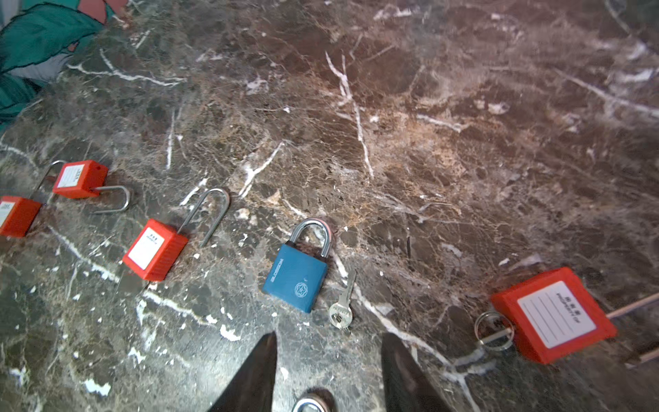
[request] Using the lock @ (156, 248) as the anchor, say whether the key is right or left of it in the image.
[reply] right
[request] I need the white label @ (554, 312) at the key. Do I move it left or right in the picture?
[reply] left
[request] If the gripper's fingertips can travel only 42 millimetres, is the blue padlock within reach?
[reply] no
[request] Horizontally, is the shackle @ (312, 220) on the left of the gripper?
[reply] yes
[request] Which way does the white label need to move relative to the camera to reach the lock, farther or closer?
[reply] farther
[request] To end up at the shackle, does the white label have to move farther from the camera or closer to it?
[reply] farther
